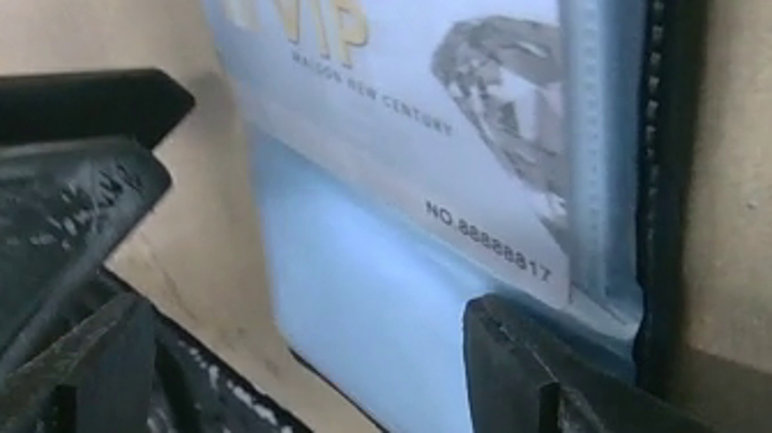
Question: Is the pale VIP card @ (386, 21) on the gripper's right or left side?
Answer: The pale VIP card @ (386, 21)? right.

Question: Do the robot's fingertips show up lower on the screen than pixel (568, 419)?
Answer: No.

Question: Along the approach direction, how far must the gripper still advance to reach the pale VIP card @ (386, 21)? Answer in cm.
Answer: Looks like 1.7 centimetres.

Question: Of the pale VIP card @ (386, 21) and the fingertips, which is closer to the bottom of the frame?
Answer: The fingertips are closer to the bottom edge than the pale VIP card @ (386, 21).

